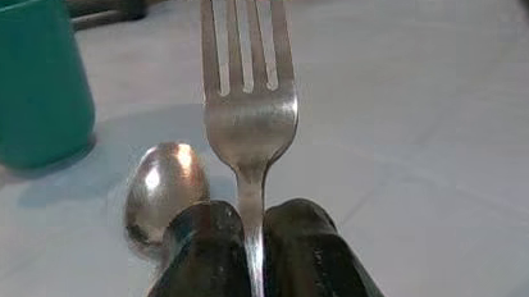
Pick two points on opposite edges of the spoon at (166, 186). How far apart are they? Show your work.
Real size: about 4.7 cm
Edge pixels: (126, 231), (196, 153)
Size in the image = sqrt((196 - 126)^2 + (231 - 153)^2) = 105 px
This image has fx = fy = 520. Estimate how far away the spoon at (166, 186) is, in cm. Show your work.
Distance from the camera = focal length * real size / size in the image = 520 * 4.7 / 105 = 23.3 cm
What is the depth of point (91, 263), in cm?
21.2
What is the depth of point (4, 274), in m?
0.217
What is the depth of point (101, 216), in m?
0.243
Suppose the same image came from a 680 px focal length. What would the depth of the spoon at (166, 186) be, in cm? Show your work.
Distance from the camera = focal length * real size / size in the image = 680 * 4.7 / 105 = 30.4 cm
